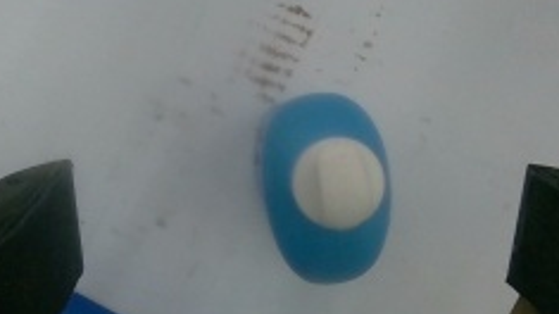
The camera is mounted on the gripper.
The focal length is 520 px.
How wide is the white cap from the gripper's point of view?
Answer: 3.2 centimeters
